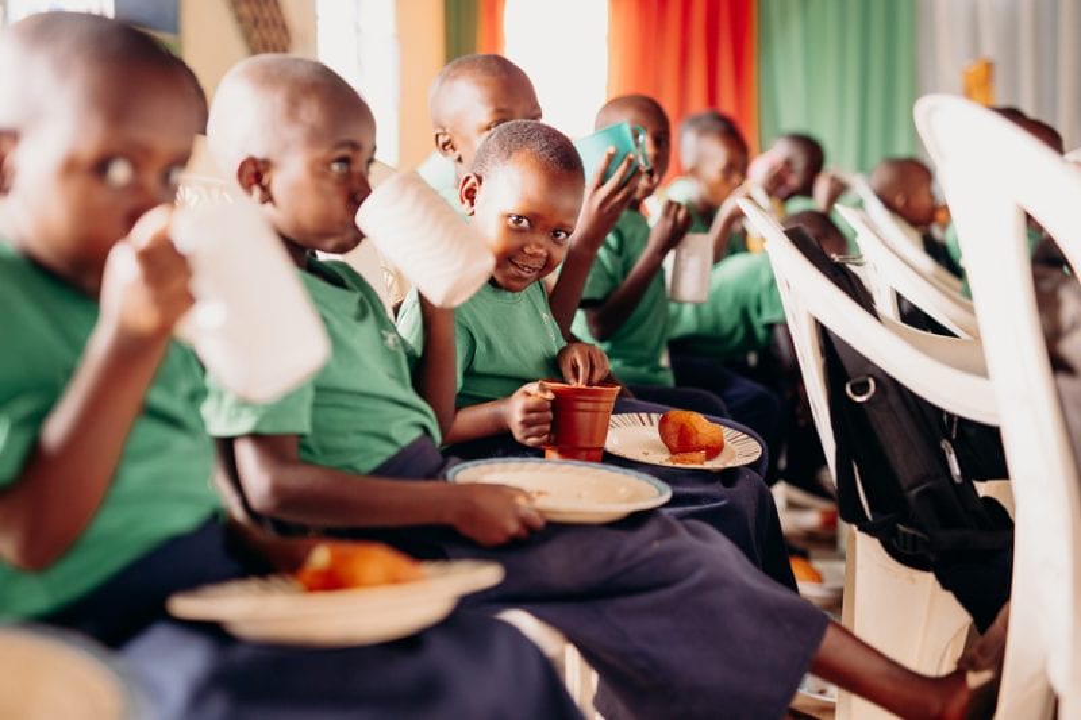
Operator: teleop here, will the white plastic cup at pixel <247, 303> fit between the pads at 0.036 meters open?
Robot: nope
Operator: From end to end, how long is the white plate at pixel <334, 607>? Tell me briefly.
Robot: 0.218 meters or so.
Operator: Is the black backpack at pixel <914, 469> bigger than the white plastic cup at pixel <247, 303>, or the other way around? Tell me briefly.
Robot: Larger one: the black backpack.
